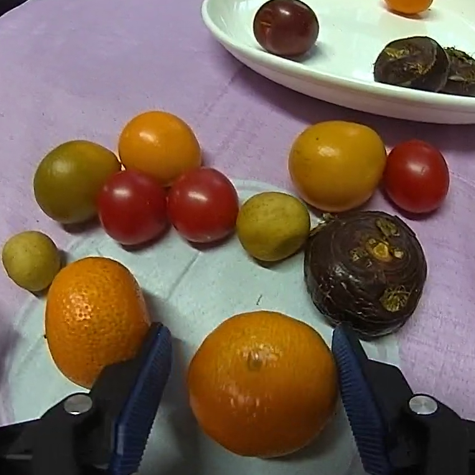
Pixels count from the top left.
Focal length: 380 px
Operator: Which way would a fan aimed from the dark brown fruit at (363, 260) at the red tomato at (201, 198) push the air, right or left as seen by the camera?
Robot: left
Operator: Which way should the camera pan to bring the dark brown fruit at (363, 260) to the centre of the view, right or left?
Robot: right
